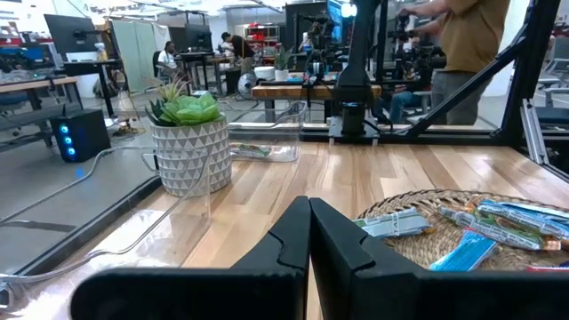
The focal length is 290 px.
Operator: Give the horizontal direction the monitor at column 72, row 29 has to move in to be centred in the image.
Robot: Right.
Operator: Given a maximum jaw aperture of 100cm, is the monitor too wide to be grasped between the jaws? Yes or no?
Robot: No.
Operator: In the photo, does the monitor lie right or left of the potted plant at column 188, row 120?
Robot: Left.
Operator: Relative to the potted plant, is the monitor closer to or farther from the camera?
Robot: Farther.
